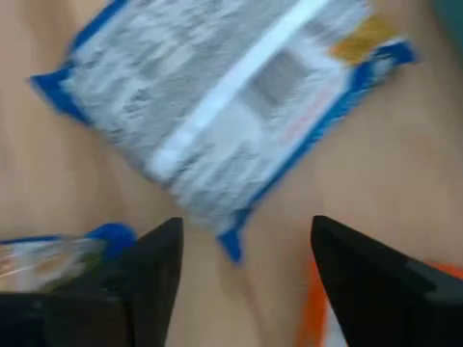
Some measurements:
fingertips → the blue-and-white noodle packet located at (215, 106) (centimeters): 4.5
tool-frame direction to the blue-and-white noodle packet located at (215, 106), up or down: up
